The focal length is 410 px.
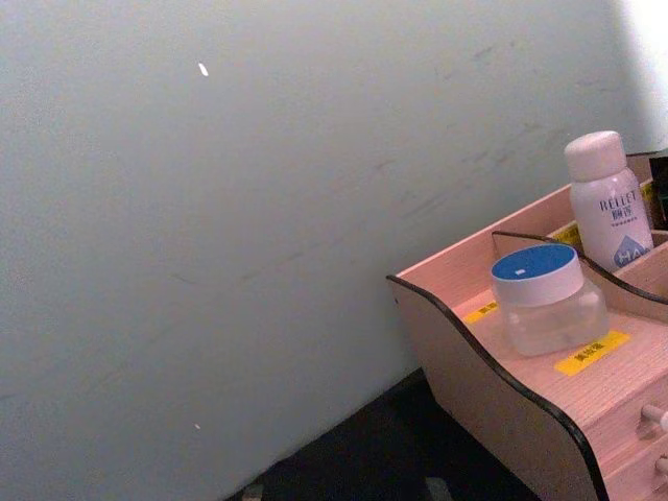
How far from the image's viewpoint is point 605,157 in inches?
13.37

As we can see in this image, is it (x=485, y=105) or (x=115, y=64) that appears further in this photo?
(x=485, y=105)

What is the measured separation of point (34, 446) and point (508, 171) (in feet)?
1.712

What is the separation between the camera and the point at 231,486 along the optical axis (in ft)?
1.359

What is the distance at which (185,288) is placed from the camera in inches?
14.31

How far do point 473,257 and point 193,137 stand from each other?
0.284 m

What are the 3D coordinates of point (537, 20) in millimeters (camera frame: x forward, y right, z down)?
(433, 214, -238)

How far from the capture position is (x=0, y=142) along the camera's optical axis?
0.312m

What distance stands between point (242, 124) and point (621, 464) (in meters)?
0.375

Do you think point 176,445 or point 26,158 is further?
point 176,445

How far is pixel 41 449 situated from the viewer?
1.139 ft

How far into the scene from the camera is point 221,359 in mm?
383

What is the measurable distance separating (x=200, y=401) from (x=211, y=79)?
29.1cm

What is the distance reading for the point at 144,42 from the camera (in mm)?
333

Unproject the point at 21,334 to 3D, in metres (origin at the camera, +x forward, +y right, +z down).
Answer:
(0.331, -0.255, 0.073)

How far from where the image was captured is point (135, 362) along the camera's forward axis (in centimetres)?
35.9

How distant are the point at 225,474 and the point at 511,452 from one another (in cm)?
27.4

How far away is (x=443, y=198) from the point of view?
0.431m

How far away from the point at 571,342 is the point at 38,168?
0.439 meters

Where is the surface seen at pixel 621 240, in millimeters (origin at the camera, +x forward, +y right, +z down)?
(349, 245, -3)
